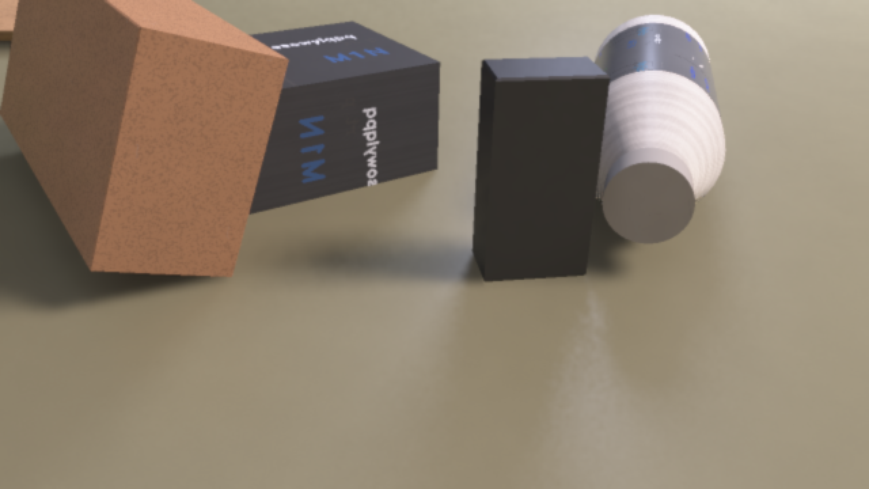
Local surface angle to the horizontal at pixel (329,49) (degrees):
0°
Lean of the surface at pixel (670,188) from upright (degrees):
0°
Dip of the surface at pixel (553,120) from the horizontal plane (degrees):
90°
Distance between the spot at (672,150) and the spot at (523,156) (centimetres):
6 cm
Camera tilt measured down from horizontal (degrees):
29°
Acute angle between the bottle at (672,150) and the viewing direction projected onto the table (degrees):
12°
